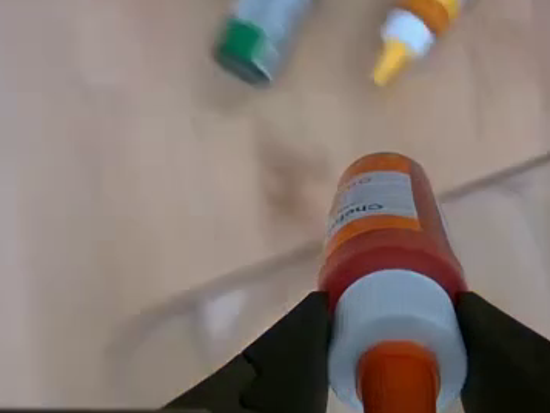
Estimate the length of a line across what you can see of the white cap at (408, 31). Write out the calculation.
Actual size ≈ 2.9 cm
Opposite edges: (387, 20), (430, 44)
Size in pixels = √((430 − 387)² + (44 − 20)²) = 49 px
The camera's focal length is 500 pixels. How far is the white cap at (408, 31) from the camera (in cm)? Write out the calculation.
Depth = focal length × actual size / size in pixels = 500 × 2.9 / 49 = 29.6 cm
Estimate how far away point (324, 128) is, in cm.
30.9
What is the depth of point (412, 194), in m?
0.138
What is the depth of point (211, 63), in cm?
30.0
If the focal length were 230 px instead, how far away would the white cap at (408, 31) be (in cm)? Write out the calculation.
Depth = focal length × actual size / size in pixels = 230 × 2.9 / 49 = 13.6 cm
